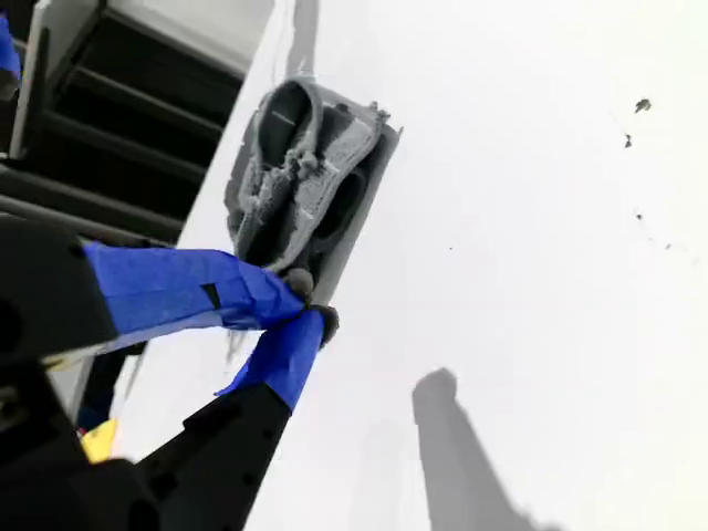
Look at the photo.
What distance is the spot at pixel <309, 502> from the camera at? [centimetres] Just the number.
19.5
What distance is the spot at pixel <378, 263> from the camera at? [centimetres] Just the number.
20.1
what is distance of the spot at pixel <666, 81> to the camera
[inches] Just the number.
4.6
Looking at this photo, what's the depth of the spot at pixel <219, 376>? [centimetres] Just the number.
33.3
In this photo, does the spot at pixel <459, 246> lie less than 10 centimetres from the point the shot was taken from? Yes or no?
No
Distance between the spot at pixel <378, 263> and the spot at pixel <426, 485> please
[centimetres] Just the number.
8.7
